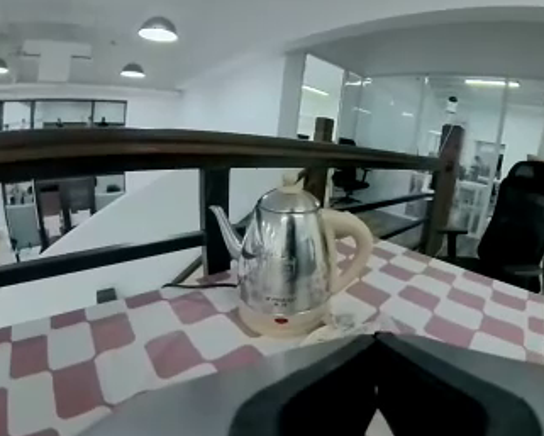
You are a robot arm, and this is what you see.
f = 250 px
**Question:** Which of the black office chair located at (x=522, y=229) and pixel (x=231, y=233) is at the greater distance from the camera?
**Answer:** The black office chair located at (x=522, y=229) lies farther out.

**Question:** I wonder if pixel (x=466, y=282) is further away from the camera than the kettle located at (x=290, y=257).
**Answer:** yep

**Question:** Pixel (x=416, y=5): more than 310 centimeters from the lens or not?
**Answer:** nope

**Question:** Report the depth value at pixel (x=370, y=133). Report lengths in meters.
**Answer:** That's 4.009 meters.

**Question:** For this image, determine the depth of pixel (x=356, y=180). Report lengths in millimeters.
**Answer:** That's 3782 millimeters.

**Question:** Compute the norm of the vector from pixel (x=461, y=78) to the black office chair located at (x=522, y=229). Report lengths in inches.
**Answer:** About 116.6 inches.

